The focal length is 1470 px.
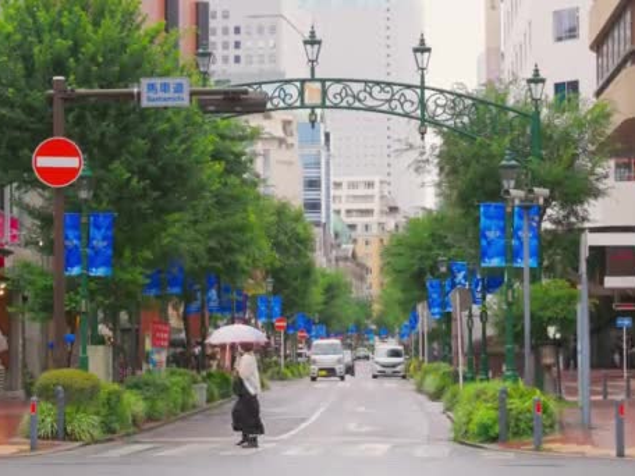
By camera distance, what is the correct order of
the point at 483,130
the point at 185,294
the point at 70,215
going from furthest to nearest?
the point at 185,294, the point at 483,130, the point at 70,215

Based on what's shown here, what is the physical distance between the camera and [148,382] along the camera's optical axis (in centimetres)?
3502

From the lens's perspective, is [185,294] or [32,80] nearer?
[32,80]

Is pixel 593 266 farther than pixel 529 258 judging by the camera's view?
Yes

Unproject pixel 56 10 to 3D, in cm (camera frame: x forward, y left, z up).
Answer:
(3160, 563, 491)

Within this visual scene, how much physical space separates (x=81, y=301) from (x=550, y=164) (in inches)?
569

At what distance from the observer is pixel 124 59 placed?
31068mm

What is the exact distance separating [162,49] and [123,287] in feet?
19.7

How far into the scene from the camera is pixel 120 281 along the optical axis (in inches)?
1373

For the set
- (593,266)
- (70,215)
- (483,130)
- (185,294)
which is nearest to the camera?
(70,215)

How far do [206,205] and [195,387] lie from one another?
18.9 feet

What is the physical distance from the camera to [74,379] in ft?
88.3

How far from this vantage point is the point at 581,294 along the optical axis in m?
29.5

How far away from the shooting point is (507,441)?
26.7 meters

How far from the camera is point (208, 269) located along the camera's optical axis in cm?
4676

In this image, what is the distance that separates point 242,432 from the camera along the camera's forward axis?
85.9ft

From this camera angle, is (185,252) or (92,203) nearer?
(92,203)

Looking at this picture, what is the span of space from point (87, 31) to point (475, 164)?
1289 centimetres

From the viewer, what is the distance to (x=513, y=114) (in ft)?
132

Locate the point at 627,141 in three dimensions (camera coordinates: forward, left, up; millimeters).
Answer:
(53778, -11247, 3515)

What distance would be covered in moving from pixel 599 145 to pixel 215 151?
1125cm

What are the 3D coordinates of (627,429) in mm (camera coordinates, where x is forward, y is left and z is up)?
(30239, -6324, -3910)

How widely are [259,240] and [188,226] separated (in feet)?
27.0
